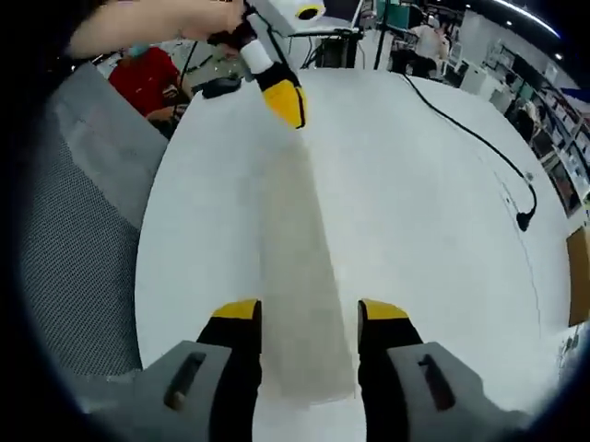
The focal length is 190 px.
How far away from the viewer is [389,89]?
36.5 centimetres

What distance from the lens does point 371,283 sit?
0.167 metres

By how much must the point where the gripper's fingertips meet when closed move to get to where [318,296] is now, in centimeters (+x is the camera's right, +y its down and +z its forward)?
(0.1, 1.7, 3.5)

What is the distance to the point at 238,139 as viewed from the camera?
0.891 feet

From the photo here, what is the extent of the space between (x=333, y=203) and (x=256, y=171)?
10.3 centimetres

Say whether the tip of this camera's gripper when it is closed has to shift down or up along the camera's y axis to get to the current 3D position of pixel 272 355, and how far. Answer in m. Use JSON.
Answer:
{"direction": "down", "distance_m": 0.066}

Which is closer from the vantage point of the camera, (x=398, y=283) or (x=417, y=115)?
(x=398, y=283)

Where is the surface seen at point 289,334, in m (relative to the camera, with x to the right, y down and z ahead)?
(-0.012, 0.103, 0.146)

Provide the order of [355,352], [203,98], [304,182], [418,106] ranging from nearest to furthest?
[355,352] < [304,182] < [418,106] < [203,98]

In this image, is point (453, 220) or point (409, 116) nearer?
point (453, 220)

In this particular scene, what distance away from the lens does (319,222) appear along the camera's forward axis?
200 millimetres

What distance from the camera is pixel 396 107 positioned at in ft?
1.047

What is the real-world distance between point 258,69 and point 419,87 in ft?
1.695

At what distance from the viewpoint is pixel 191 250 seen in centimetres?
18.7

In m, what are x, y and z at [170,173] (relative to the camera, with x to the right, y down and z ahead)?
(-0.209, -0.066, 0.247)

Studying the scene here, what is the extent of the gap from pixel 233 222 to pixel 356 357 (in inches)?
7.18

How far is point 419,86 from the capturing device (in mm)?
407

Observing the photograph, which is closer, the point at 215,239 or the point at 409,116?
the point at 215,239

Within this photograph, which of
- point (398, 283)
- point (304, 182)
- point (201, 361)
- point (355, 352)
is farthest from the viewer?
point (304, 182)

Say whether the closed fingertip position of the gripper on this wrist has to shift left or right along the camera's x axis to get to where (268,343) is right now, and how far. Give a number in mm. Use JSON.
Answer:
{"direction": "left", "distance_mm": 42}

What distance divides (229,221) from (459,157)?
1.231 ft

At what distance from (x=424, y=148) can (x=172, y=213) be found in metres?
0.380

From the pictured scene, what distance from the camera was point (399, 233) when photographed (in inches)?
7.50

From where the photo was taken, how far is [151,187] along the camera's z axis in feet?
0.823

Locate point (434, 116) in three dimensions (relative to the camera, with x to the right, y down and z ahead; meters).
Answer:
(0.284, -0.217, 0.315)

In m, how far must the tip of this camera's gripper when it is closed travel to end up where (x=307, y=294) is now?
0.041

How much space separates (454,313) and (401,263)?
0.295 ft
